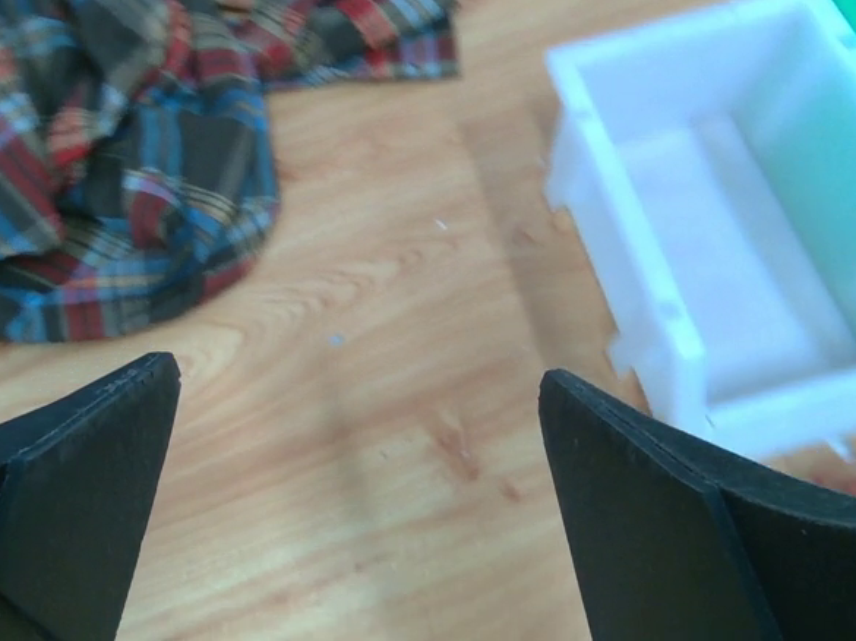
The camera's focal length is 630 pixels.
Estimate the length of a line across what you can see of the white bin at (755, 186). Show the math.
Real size ≈ 18.5 cm
Edges: (706, 8), (825, 439)
Size in pixels = √((825 − 706)² + (439 − 8)²) = 447 px
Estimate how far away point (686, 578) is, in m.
0.081
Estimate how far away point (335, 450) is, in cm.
30.3
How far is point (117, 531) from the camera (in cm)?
11.7
